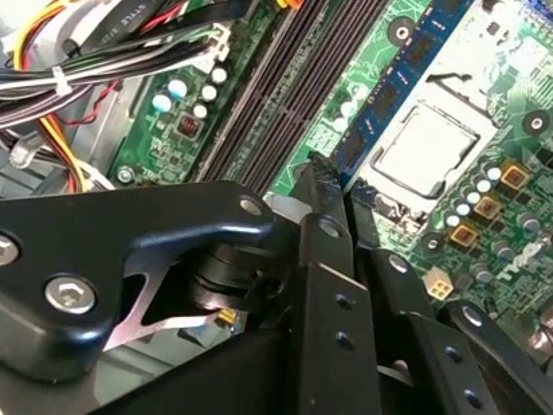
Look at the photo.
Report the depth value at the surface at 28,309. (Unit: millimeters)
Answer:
The camera is 66 millimeters from the surface at 28,309.
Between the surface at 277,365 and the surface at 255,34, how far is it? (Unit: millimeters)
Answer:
Best guess: 165 millimeters.
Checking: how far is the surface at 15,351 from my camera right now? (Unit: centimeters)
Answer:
I'd estimate 7 centimeters.
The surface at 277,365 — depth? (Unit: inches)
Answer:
Around 3 inches.
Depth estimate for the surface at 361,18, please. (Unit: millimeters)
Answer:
Roughly 214 millimeters from the viewpoint.
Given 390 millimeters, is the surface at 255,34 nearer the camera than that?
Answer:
yes
